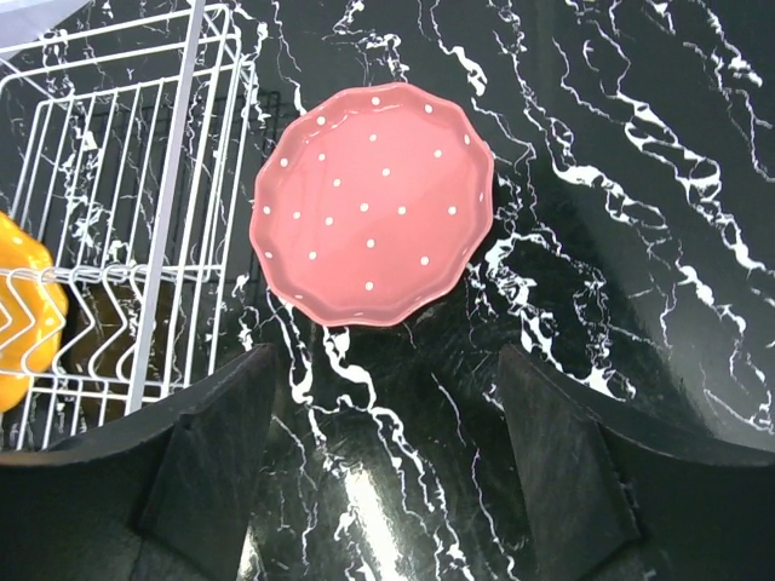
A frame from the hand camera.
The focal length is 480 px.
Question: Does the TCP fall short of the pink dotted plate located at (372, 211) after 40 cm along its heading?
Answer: No.

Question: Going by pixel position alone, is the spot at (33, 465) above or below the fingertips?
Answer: The spot at (33, 465) appears below the fingertips in the photo.

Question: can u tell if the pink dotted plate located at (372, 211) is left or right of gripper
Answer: To center on the pink dotted plate located at (372, 211), the arm must translate left.

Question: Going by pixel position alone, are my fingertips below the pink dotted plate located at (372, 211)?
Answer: Yes.

